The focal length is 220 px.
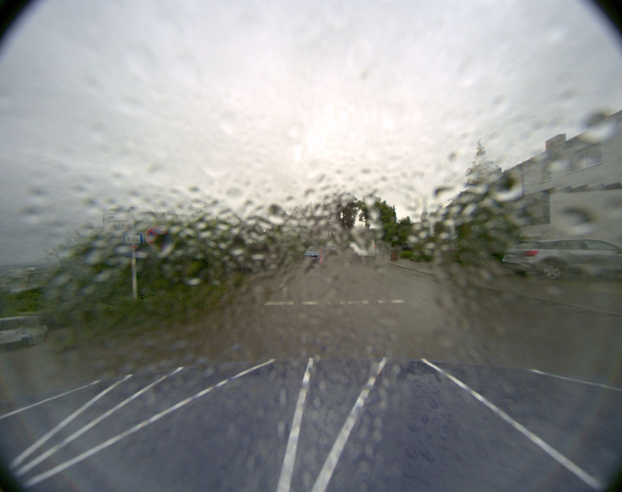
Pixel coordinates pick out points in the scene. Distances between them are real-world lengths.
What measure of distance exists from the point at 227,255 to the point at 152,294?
2.48 m

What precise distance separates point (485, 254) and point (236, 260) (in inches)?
515

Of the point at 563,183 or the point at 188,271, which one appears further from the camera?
the point at 563,183

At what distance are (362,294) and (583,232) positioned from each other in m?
13.8

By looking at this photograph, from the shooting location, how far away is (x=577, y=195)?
11667 millimetres

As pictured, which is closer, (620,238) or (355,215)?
(620,238)

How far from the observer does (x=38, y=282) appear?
16.9 feet

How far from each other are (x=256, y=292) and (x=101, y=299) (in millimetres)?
3894

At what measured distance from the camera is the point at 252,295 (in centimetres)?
708

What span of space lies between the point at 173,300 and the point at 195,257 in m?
1.25

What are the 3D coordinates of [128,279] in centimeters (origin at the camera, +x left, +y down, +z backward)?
(468, 79, -557)

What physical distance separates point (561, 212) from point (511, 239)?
10.6ft

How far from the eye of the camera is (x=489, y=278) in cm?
896

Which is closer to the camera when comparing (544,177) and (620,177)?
(620,177)

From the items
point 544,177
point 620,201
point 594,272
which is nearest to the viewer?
point 594,272

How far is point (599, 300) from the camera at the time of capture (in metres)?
5.57

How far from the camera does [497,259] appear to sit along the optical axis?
1191 cm

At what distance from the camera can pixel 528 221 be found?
13833 millimetres

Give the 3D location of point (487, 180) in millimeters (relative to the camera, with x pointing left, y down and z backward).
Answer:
(-14965, -5761, -18640)

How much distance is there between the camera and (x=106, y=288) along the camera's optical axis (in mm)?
5330

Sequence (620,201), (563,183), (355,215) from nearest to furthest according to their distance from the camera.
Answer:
(620,201)
(563,183)
(355,215)

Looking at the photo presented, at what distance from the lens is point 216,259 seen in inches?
271

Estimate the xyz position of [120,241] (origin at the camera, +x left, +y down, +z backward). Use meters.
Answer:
(4.61, -0.17, -5.24)
